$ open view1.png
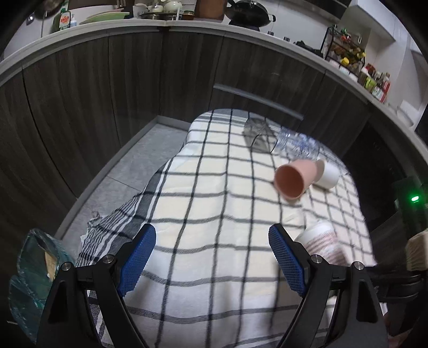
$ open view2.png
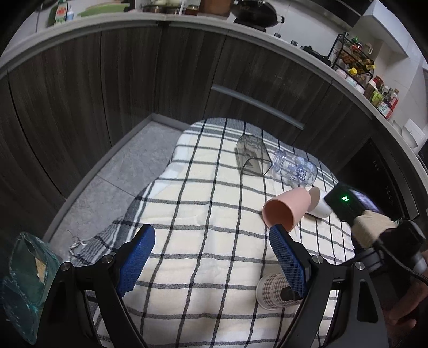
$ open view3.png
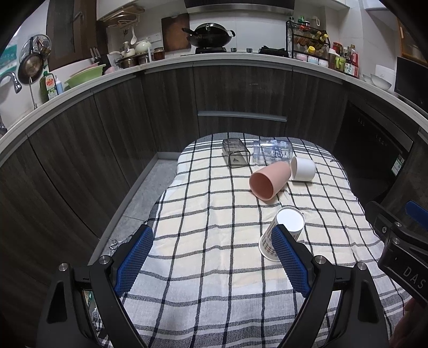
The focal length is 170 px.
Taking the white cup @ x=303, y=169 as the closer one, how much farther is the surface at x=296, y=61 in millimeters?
~248 millimeters.
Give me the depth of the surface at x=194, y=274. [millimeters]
~257 millimeters.
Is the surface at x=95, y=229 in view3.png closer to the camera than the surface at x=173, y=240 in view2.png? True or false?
False.
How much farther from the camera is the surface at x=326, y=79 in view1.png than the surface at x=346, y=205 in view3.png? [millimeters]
265 millimeters.
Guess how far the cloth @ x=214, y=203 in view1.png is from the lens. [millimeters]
~283 millimeters.
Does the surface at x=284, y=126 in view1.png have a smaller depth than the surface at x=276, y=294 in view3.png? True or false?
False.
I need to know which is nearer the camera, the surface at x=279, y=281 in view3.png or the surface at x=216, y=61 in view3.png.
The surface at x=279, y=281 in view3.png.
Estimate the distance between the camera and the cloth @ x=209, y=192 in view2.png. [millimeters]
~319 millimeters.
